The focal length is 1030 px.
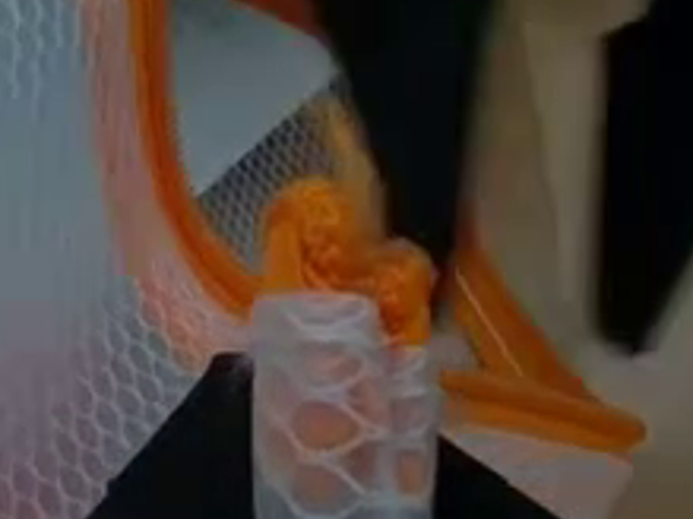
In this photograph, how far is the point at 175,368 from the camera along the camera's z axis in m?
0.16

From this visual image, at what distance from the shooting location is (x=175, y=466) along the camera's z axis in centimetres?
7.5

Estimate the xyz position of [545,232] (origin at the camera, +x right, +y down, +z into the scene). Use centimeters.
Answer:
(5.4, -0.8, 30.2)

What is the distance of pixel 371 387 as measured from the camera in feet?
0.28

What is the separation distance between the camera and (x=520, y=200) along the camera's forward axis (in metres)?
0.31

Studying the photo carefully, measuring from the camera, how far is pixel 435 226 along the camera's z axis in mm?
179

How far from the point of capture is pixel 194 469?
0.07 meters

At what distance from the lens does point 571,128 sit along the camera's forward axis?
349 mm

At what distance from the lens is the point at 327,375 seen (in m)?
0.09

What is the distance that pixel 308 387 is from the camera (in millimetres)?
86
